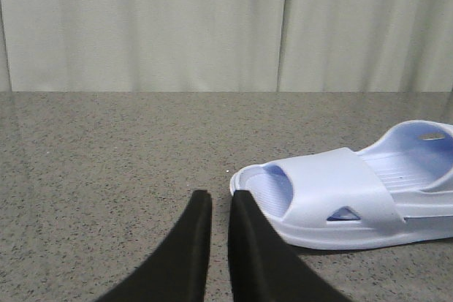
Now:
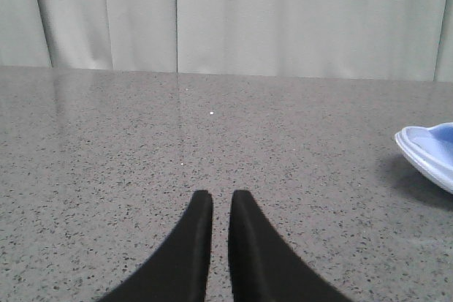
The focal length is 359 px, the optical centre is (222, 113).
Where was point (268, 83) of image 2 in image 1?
[121, 102]
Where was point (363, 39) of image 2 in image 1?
[214, 53]
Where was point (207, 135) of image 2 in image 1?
[38, 188]
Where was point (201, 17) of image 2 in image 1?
[35, 27]
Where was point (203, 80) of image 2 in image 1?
[43, 100]
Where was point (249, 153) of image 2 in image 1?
[87, 209]
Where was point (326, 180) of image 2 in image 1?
hidden
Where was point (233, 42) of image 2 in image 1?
[78, 55]
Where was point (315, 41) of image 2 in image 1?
[168, 55]
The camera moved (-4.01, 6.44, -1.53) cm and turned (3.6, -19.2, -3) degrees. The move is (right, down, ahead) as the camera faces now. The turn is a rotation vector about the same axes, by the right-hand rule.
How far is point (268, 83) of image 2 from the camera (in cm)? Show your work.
In image 1: (121, 102)
Lens distortion: small
Corrected for the turn = (121, 102) rotated by (-3.6, 19.2, 3) degrees = (244, 123)
Shift in y = 123 − 83 = 40 px
Pixels from centre = 123 − 113 = 10 px
Depth = (focal length × move down − pixels from centre × move ahead) / shift = (359 × 6.44 − 10 × (-1.53)) / 40 = (2311.96 − (-15.3)) / 40 = 2327.26 / 40 = 58.2 cm
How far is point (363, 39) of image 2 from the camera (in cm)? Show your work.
In image 1: (214, 53)
Lens distortion: small
Corrected for the turn = (214, 53) rotated by (-3.6, 19.2, 3) degrees = (340, 77)
Shift in y = 77 − 39 = 38 px
Pixels from centre = 77 − 113 = -36 px
Depth = (focal length × move down − pixels from centre × move ahead) / shift = (359 × 6.44 − (-36) × (-1.53)) / 38 = (2311.96 − 55.08) / 38 = 2256.88 / 38 = 59.4 cm
